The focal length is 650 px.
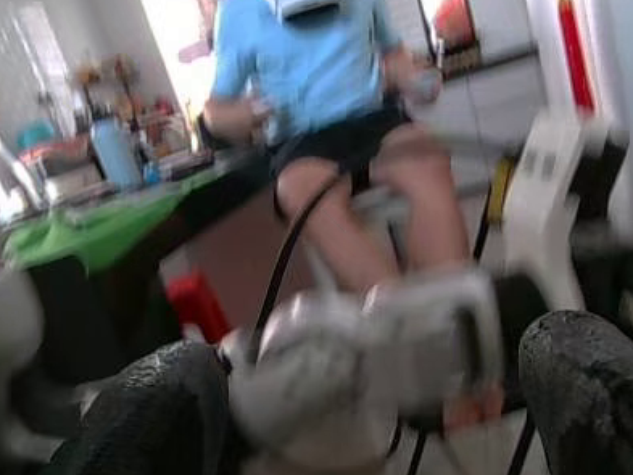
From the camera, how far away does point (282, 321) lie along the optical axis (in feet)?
1.00

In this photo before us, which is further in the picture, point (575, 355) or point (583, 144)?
point (583, 144)

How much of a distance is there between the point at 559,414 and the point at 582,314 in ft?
0.08

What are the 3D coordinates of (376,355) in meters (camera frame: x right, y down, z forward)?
(0.027, 0.053, 0.289)

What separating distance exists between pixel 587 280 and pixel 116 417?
225 millimetres

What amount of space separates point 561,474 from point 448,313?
194 mm

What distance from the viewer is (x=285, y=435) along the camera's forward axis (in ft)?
0.98

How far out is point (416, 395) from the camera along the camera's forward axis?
0.28 m

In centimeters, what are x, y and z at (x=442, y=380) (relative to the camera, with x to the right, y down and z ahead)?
(5.4, 6.2, 27.9)

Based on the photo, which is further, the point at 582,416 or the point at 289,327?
the point at 289,327

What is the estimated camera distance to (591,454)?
7.3 cm

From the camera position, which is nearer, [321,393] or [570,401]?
[570,401]

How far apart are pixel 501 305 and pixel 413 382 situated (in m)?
0.05

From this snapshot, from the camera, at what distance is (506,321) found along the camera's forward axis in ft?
0.86

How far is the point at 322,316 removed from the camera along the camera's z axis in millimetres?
300

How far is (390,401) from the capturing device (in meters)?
0.29

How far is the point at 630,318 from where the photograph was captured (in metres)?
0.25
